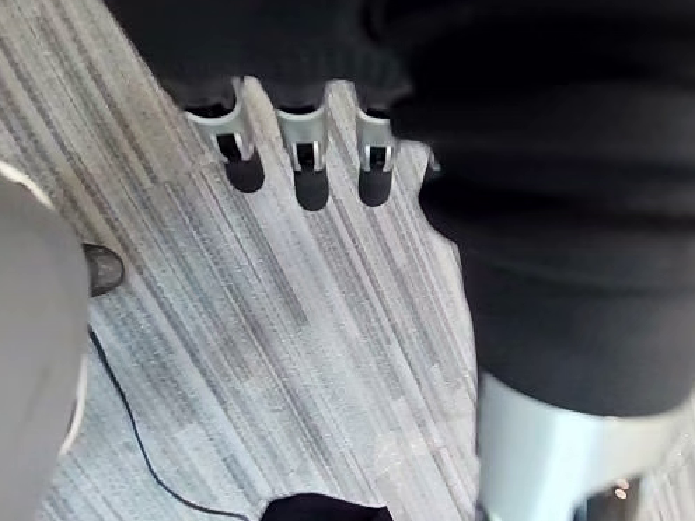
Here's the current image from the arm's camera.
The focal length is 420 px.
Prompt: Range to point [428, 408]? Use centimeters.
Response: Roughly 73.8 cm.

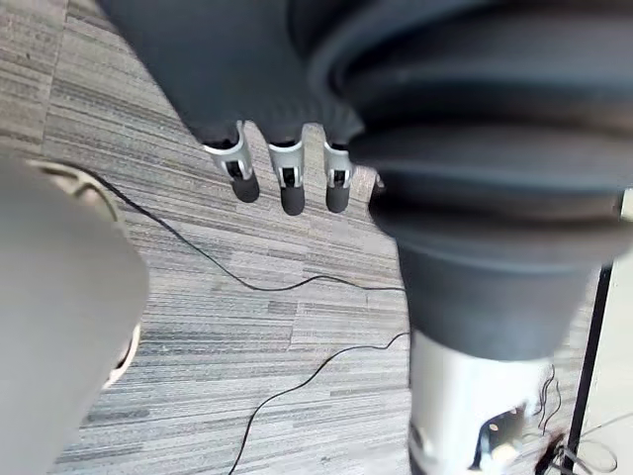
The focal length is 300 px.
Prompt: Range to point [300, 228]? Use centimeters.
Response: Roughly 61.9 cm.

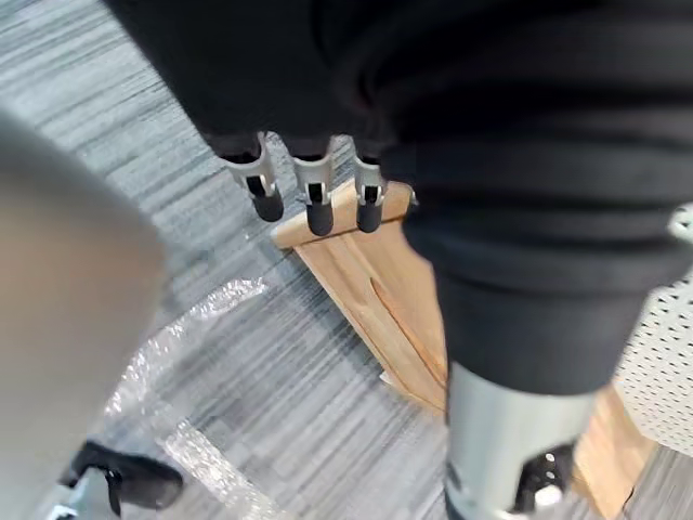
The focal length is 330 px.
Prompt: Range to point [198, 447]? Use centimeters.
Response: Roughly 51.7 cm.

